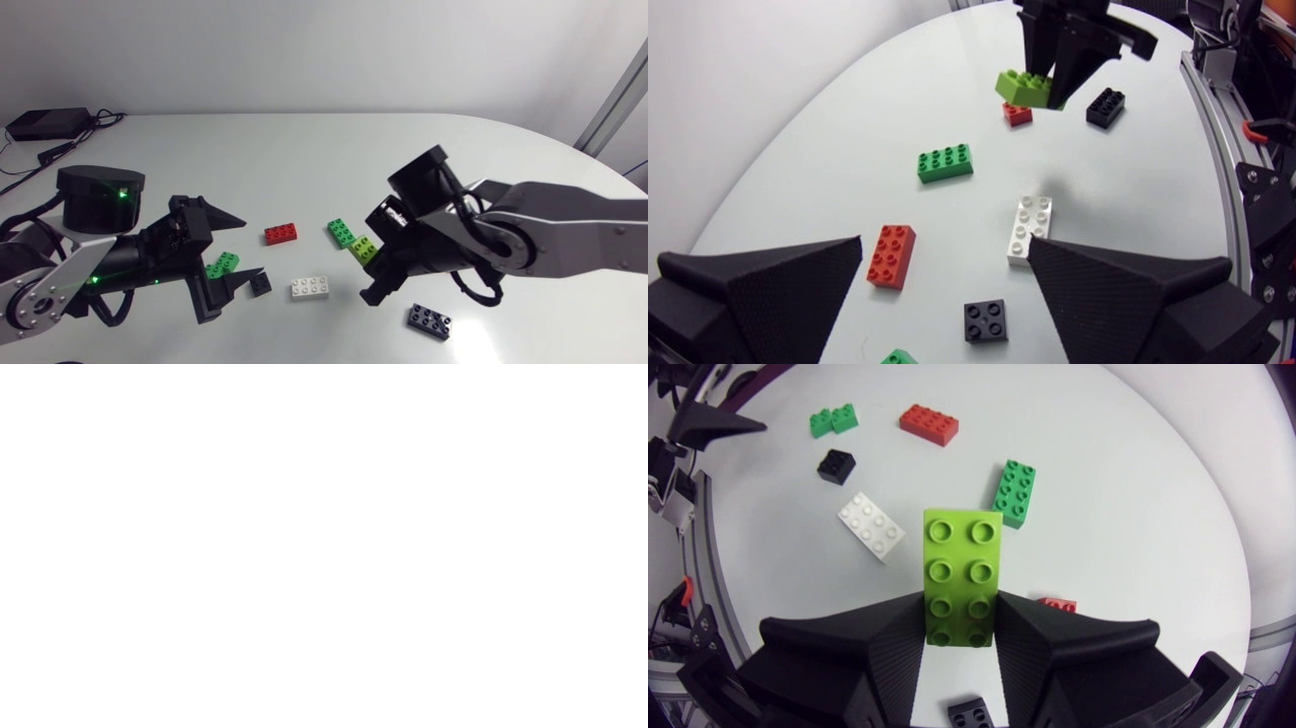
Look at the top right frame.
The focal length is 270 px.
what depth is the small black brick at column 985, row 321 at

0.188 m

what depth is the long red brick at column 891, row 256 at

0.242 m

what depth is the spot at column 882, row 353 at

0.199 m

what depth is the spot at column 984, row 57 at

0.516 m

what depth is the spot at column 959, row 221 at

0.277 m

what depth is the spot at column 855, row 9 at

0.719 m

